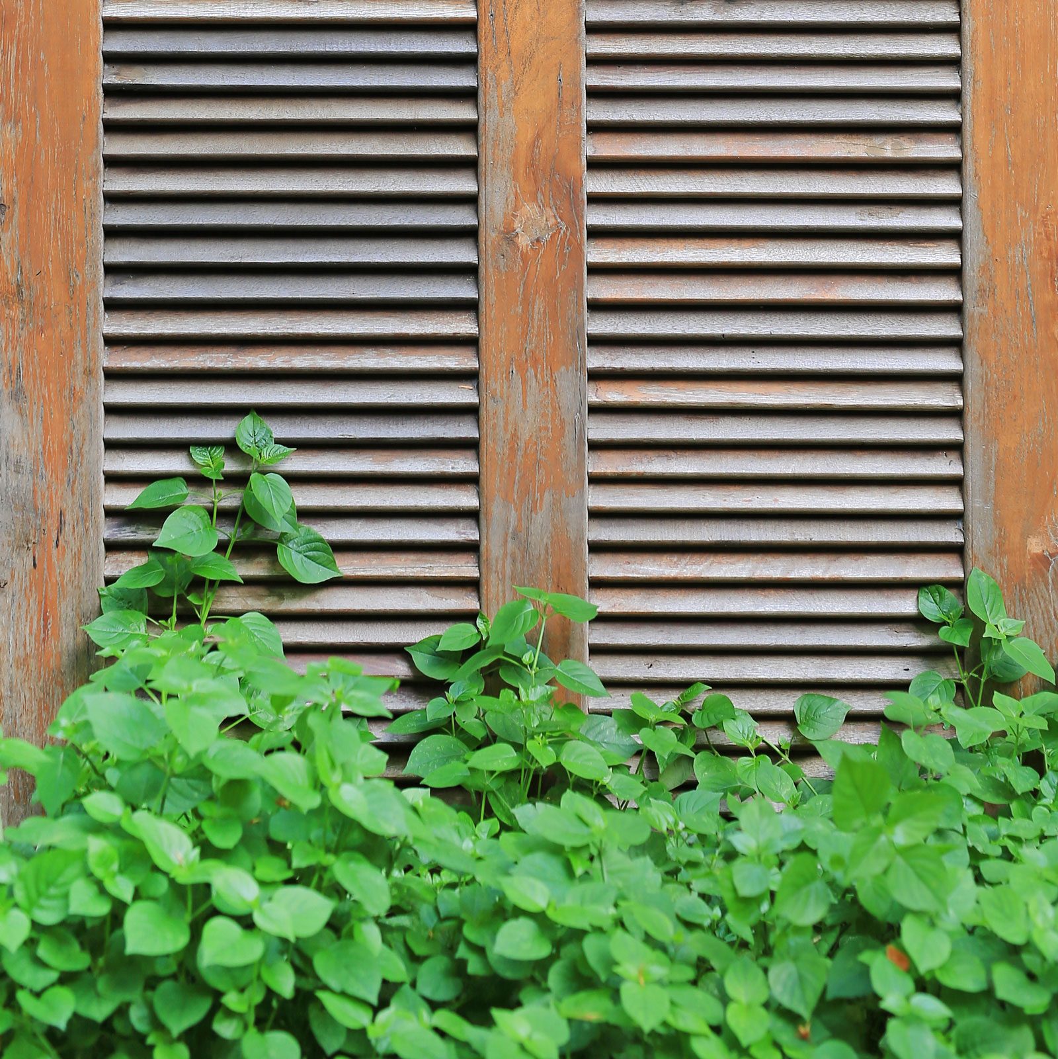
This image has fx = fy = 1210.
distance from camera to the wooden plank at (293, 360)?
4.1 ft.
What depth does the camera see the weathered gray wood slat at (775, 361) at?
Close to 4.1 ft.
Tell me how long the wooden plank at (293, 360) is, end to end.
Around 1.2 ft long.
